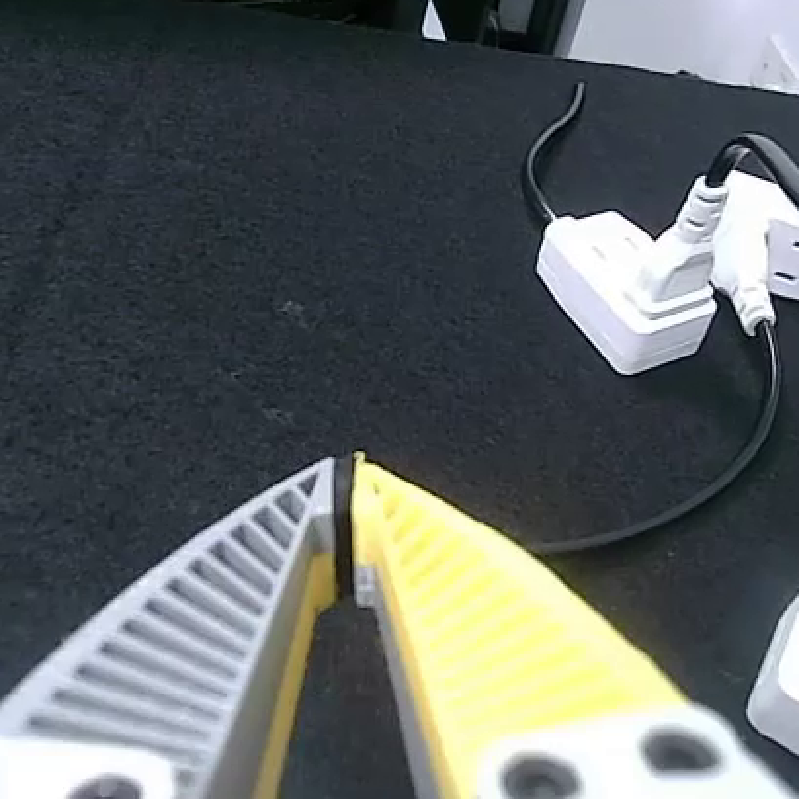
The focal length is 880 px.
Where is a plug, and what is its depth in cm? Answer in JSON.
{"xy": [633, 290], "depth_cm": 23.3}
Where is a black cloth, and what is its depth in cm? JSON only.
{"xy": [137, 254], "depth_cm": 24.5}
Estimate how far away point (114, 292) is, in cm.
23.3
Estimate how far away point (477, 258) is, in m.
0.269
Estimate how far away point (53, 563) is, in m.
0.175
